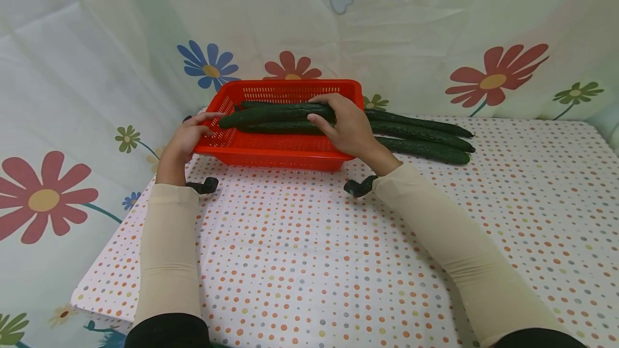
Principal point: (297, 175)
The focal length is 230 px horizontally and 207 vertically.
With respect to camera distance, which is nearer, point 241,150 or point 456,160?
point 456,160

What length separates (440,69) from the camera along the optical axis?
0.476m

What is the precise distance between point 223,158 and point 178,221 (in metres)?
0.212

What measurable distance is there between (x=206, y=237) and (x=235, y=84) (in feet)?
1.390

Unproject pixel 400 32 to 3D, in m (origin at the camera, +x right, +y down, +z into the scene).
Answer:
(0.192, -0.295, 0.428)

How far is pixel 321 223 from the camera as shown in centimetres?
44.8

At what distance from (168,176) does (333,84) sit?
0.427m

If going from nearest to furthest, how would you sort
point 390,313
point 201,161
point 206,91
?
point 390,313 < point 201,161 < point 206,91

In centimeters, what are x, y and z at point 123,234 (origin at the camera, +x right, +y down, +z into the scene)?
(-36.3, 13.8, 48.0)

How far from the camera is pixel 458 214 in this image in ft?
1.020

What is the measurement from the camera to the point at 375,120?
564 mm

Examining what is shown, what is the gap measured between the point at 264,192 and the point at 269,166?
0.273 feet

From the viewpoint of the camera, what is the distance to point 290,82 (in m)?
0.580

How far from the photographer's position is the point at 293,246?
42.6cm

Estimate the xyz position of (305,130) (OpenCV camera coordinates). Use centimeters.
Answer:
(2.0, -12.7, 59.0)

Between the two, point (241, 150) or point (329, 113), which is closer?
point (329, 113)

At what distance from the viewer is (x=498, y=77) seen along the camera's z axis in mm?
461

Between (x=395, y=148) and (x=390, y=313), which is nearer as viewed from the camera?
(x=390, y=313)

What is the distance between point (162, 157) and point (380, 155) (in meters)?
0.391

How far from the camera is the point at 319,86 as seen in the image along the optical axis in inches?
22.45

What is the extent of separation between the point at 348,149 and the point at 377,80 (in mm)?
280

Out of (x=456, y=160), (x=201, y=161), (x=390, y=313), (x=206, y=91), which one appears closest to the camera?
(x=390, y=313)

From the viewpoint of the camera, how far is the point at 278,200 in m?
0.493
